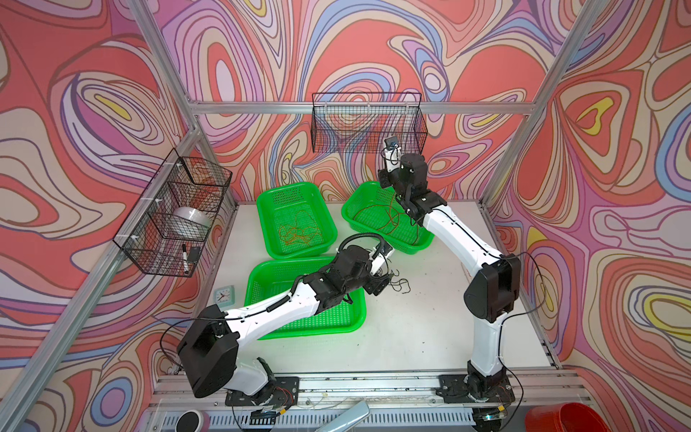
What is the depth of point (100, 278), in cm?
56.0
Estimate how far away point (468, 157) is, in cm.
112.0
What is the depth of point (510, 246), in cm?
110.4
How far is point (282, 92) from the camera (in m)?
0.909
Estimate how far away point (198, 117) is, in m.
0.940
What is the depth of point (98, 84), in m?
0.601
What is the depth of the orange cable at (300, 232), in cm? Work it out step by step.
Opposite edges: (285, 243), (314, 222)
Real size ≈ 15.6 cm
Size in the image = √((314 - 285)² + (243 - 222)²) = 36 px
Focal length ≈ 260 px
Distance = focal length · real size / size in the image = 260 · 15.6 / 36 = 112.7 cm
